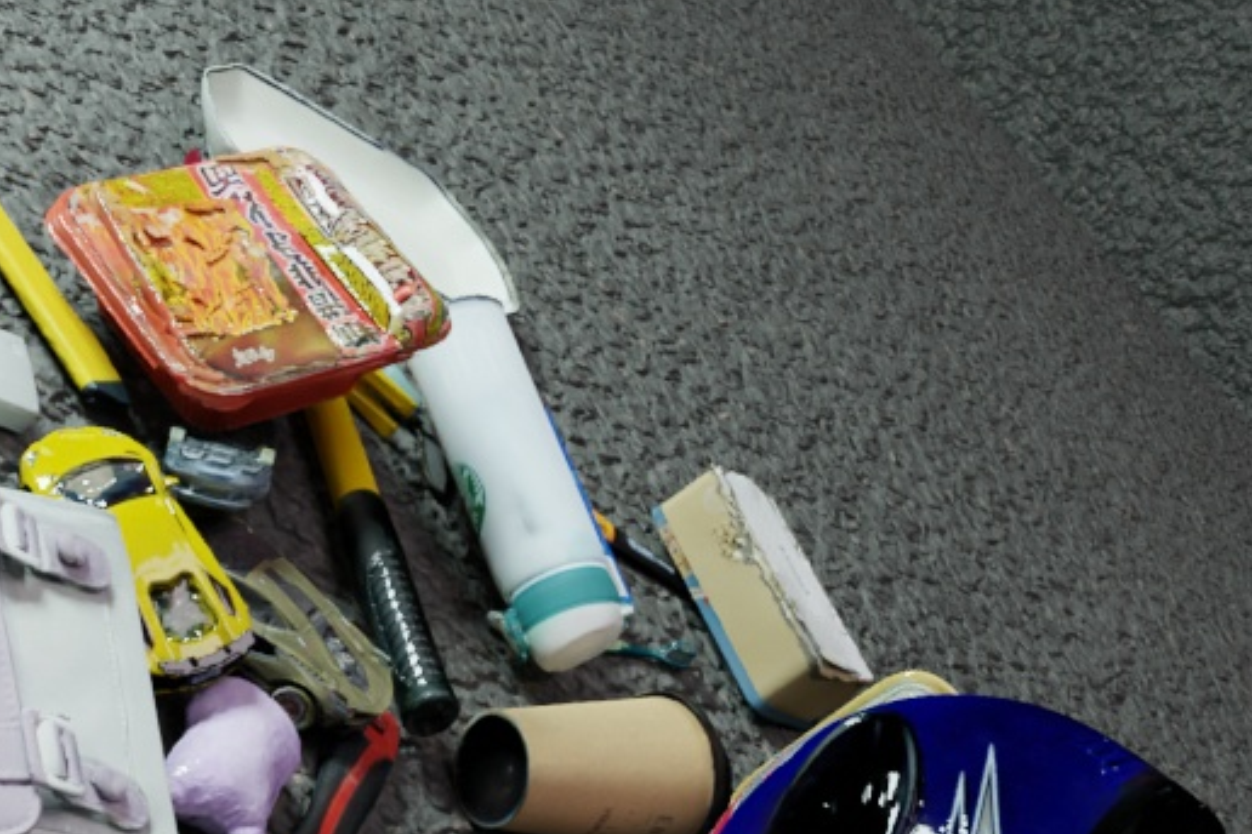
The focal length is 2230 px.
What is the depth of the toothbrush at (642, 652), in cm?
133.8
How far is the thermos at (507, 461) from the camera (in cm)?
129.1
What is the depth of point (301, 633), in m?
1.083
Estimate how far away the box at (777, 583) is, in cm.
146.2
